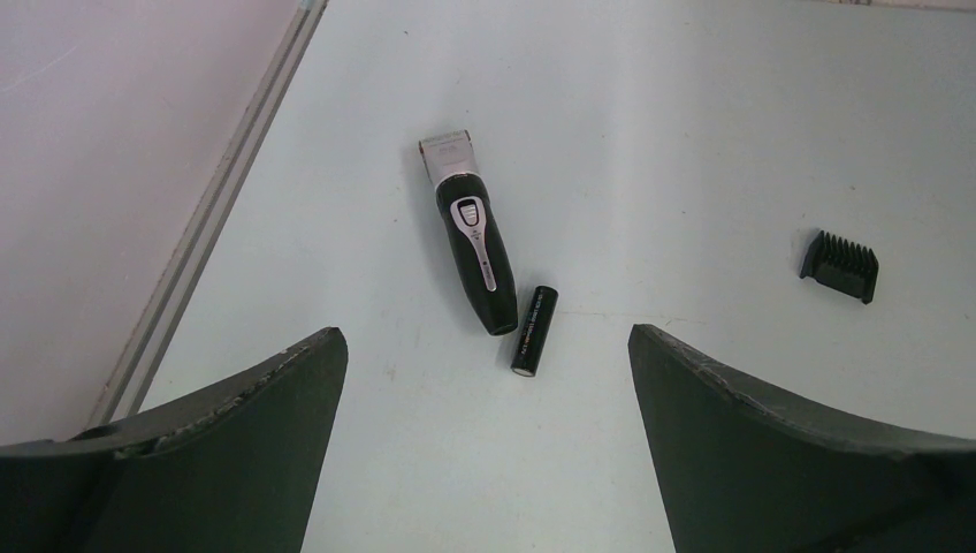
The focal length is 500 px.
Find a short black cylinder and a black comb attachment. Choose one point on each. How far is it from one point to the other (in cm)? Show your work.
Short black cylinder: at (534, 332), depth ≈ 35.0 cm
Black comb attachment: at (841, 266), depth ≈ 37.4 cm
Offset across the image ≈ 24.1 cm
Depth offset = 37.4 - 35.0 = 2.4 cm
Straight-line distance = √(offset across the image² + depth offset²) = √(24.1² + 2.4²) = 24.2 cm
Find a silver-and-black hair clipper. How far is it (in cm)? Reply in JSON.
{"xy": [474, 247], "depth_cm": 35.5}
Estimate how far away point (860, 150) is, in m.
0.43
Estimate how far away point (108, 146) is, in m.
0.37
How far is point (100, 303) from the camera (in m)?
0.39
